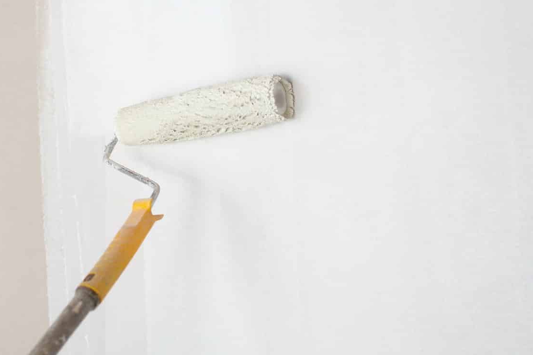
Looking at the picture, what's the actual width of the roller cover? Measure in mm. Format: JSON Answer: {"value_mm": 62}
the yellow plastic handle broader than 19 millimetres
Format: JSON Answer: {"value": true}
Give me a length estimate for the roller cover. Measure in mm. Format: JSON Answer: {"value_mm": 236}
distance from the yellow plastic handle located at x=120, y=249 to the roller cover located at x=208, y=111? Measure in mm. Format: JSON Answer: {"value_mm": 206}
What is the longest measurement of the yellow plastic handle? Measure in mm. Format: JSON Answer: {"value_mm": 133}
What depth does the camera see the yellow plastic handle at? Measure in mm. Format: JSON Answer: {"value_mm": 814}
